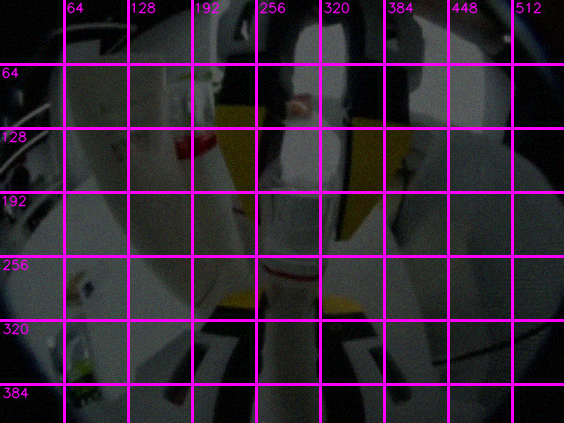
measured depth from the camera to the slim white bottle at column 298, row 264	74 mm
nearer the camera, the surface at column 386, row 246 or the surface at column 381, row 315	The surface at column 381, row 315
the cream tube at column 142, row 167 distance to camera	64 mm
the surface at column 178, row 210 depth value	90 mm
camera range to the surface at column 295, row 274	78 mm
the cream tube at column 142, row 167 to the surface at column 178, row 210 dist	33 mm
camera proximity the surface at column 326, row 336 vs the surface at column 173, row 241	The surface at column 326, row 336
